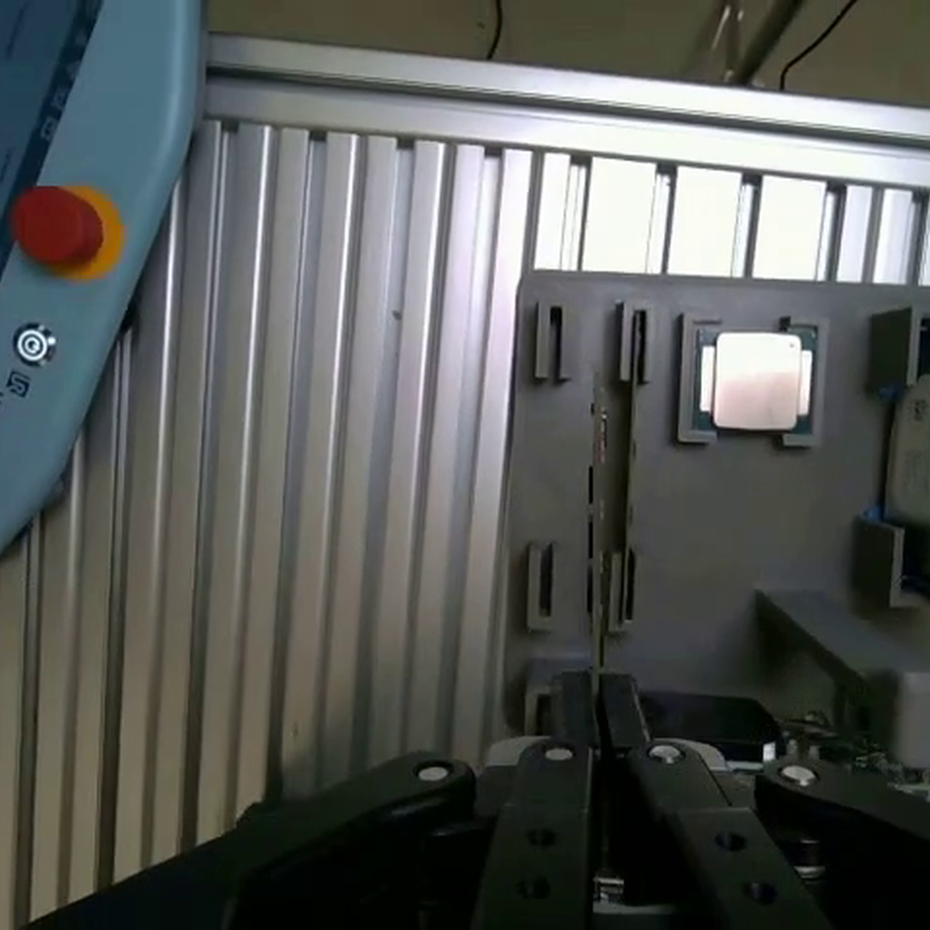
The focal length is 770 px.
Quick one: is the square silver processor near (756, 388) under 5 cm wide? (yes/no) Yes
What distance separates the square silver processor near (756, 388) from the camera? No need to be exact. The depth is 13 in.
